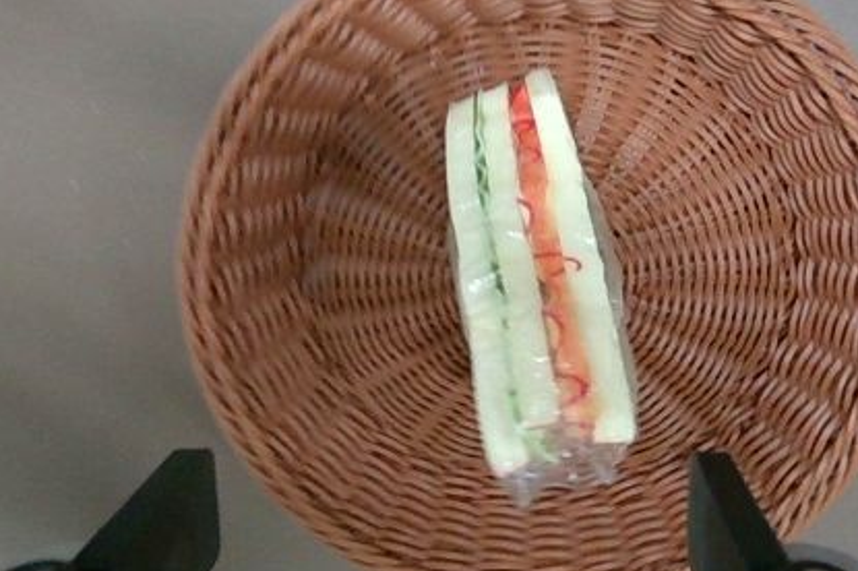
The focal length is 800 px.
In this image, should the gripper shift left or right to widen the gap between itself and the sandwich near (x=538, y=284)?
left
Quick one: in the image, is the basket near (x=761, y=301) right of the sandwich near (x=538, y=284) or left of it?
right
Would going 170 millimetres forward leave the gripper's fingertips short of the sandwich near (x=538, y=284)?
no
